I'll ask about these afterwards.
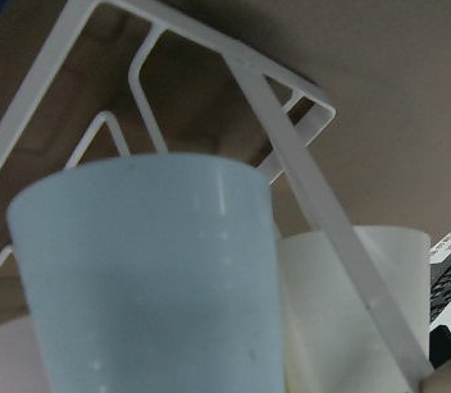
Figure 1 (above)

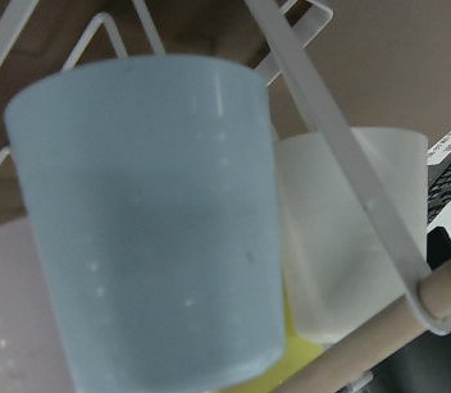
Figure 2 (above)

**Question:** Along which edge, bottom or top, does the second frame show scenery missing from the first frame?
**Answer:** Bottom

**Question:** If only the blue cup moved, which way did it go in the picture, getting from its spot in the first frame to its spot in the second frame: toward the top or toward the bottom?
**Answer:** Toward the top

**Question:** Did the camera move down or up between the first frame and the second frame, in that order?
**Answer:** Down

